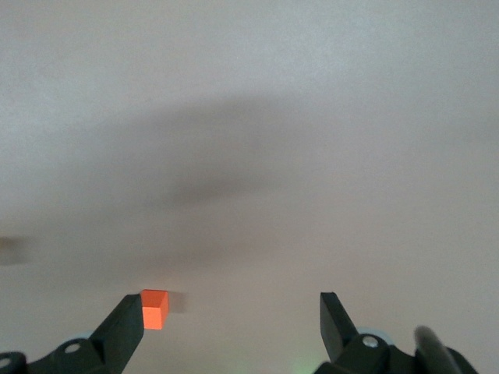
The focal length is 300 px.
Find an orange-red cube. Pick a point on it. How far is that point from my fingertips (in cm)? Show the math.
Where the fingertips would meet: pixel (231, 298), depth ≈ 16.4 cm
Orange-red cube: pixel (154, 299), depth ≈ 56.3 cm
Ahead = object depth - fingertip depth = 56.3 - 16.4 = 39.9 cm
Right of the fingertips ≈ -17.0 cm
Down from the fingertips ≈ 14.9 cm
Straight-line distance = √(ahead² + right² + down²) = √(39.9² + (-17.0)² + 14.9²) = 45.9 cm
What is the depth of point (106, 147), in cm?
49.3
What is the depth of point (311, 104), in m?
0.46
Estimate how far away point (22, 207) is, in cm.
53.5
